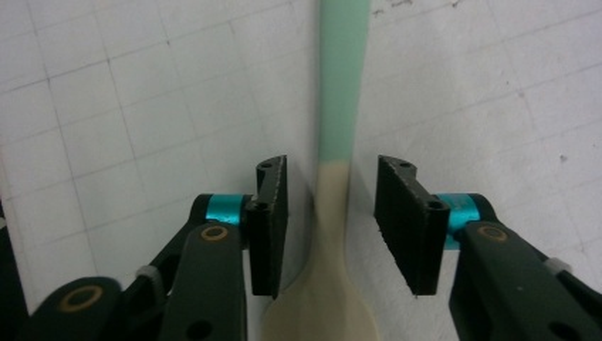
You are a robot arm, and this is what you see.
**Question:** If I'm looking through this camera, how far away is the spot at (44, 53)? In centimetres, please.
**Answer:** Approx. 11.7cm.

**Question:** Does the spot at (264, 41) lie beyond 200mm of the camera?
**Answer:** No.

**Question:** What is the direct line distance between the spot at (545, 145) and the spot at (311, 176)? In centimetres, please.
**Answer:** Approx. 8.7cm.

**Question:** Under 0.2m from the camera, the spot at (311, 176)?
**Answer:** Yes.

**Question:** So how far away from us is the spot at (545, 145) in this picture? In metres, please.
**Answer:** Approx. 0.112m.

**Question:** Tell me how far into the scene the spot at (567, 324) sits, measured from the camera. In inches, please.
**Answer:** Approx. 1.8in.

